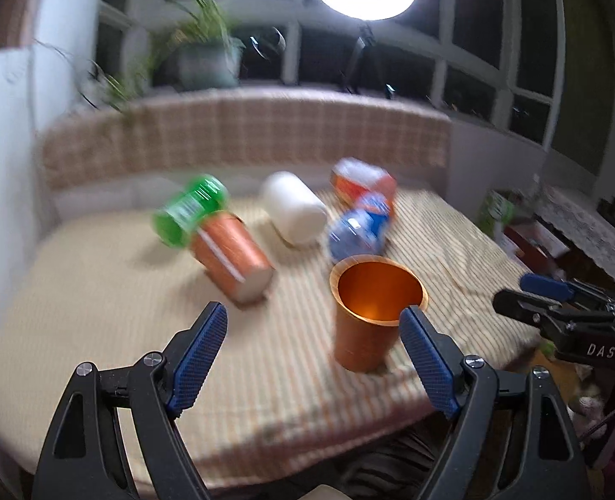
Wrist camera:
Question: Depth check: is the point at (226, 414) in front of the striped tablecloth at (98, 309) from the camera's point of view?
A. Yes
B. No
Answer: A.

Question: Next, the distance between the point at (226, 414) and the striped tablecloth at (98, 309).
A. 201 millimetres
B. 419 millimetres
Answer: A.

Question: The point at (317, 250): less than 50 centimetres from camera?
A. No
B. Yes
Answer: B.

